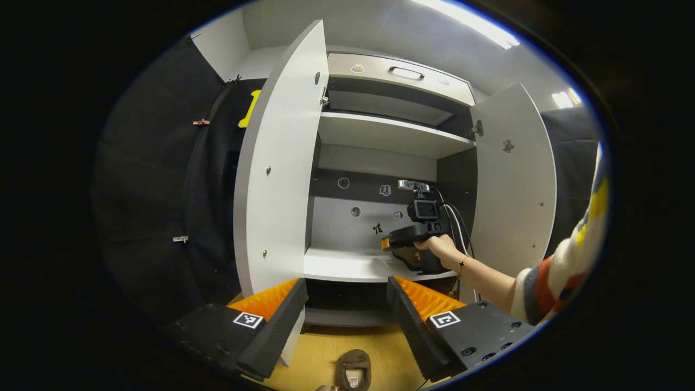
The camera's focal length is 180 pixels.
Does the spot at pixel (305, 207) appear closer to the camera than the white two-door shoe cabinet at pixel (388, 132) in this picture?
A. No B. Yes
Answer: B
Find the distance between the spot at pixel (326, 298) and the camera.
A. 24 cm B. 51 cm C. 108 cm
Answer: B
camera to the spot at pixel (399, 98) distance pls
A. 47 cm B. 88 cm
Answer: A
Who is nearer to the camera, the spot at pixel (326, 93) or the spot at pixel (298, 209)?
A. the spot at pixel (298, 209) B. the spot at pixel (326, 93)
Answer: A
